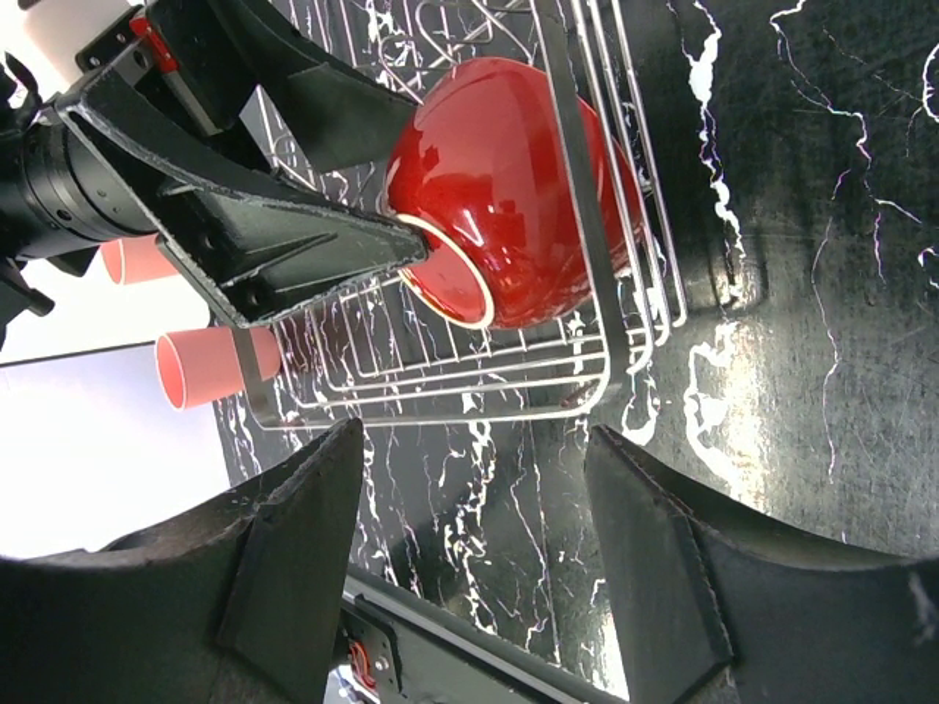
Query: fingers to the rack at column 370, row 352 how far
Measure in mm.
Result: Looks like 350 mm.
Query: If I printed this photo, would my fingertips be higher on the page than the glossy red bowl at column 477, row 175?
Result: No.
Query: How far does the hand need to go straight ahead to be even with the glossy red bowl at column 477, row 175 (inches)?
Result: About 3.9 in, forward only.
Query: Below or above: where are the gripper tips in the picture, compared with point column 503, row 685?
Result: In the picture, the gripper tips are above point column 503, row 685.
